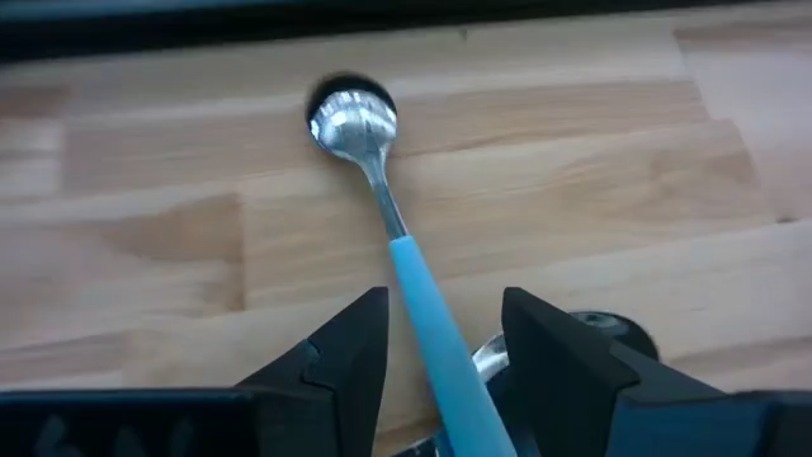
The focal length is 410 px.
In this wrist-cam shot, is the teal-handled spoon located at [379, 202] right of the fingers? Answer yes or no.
No.
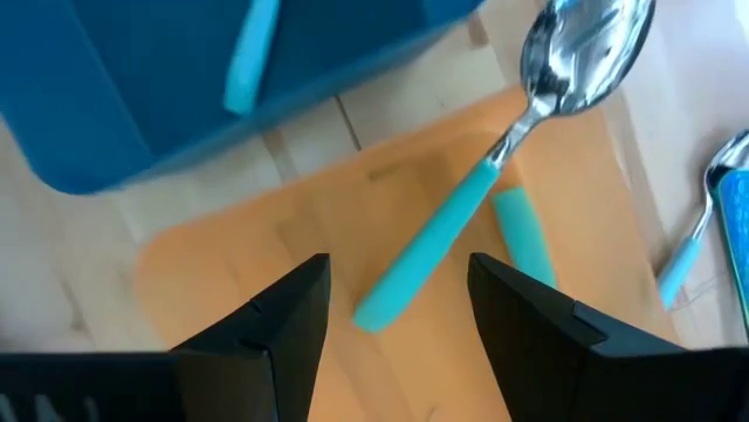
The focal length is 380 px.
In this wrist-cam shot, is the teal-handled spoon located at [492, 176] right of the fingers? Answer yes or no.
Yes.
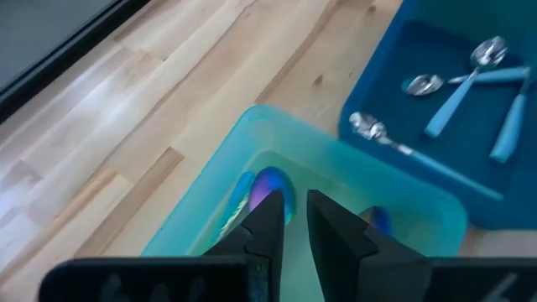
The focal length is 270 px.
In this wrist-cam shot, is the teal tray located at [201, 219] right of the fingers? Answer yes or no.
No.
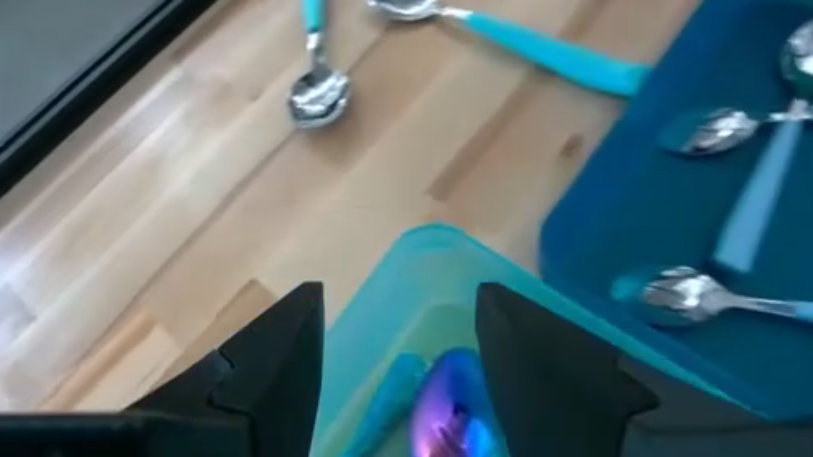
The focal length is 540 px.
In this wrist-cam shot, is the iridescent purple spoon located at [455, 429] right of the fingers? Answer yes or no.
Yes.
